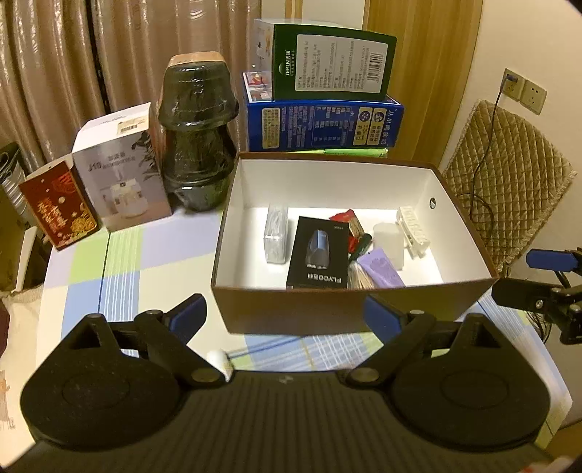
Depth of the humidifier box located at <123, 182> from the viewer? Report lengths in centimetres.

Estimated at 37.8 cm.

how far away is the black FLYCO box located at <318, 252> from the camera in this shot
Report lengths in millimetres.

370 mm.

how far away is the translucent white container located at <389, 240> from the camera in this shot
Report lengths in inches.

It's roughly 16.3 in from the lens.

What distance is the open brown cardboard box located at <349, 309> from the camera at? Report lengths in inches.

About 10.8 in from the camera.

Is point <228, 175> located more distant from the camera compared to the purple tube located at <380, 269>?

yes

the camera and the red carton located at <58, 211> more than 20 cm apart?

yes

